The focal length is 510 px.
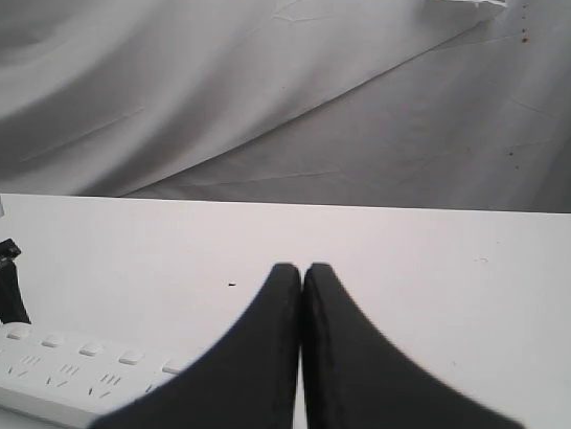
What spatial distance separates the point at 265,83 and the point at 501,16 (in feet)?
1.76

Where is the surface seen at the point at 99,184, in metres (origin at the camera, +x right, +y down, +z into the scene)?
(-0.522, -0.085, 1.465)

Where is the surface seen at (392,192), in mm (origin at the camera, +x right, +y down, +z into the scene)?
(264, -55, 1262)

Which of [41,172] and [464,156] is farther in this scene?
[41,172]

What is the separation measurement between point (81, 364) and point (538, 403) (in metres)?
0.35

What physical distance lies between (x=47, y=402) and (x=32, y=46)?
1.19 metres

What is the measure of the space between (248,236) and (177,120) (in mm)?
739

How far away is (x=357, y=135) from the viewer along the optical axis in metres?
1.23

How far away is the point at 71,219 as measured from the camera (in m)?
0.80

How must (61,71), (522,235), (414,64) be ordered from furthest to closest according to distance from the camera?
1. (61,71)
2. (414,64)
3. (522,235)

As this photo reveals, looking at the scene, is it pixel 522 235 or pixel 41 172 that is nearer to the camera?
pixel 522 235

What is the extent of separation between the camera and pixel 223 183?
1389 mm

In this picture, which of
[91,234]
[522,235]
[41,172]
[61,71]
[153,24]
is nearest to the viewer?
[522,235]

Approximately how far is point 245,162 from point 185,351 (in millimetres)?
902

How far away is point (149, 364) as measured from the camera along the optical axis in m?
0.42

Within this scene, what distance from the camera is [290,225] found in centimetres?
69.5

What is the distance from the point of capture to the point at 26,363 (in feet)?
1.44

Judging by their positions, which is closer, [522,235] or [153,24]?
[522,235]

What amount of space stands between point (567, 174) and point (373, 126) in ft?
1.42

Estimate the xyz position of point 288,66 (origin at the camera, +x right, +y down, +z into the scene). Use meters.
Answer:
(0.006, -0.349, 1.196)

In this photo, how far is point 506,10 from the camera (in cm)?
102.9

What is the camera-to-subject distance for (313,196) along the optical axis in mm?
1329

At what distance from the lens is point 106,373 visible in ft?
1.38
